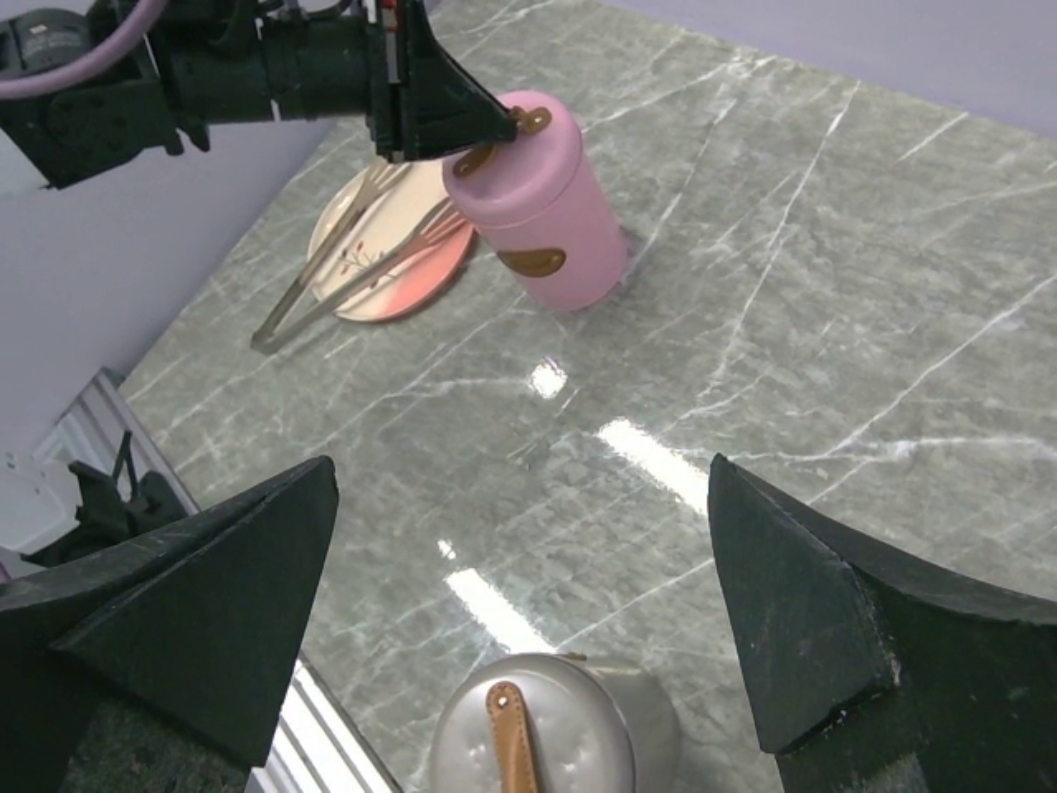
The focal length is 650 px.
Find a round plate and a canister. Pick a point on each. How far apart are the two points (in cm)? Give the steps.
Round plate: at (413, 284), depth ≈ 66.3 cm
Canister: at (530, 194), depth ≈ 45.3 cm
Offset across the image ≈ 12.6 cm
Depth offset = 66.3 - 45.3 = 21.0 cm
Total distance = √(offset across the image² + depth offset²) = √(12.6² + 21.0²) = 24.5 cm
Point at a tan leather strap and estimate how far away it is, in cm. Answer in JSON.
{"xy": [504, 701], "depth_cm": 33.1}
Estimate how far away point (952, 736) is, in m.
0.06
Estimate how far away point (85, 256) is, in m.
0.73
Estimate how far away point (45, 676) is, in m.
0.06
